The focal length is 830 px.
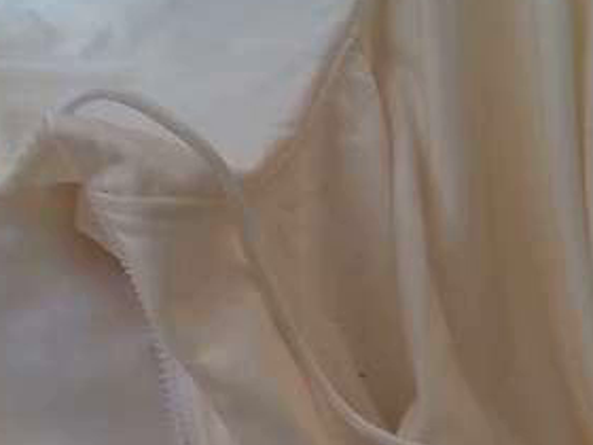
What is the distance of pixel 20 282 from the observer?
0.255 meters

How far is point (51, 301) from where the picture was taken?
0.257 metres

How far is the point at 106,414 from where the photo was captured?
0.238 metres

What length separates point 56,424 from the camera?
0.732 feet

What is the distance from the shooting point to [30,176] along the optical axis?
0.866ft

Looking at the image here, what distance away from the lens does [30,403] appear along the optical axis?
0.223 metres

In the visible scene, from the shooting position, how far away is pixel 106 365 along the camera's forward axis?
253mm

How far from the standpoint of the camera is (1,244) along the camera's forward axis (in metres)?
0.262

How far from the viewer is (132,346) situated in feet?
0.877
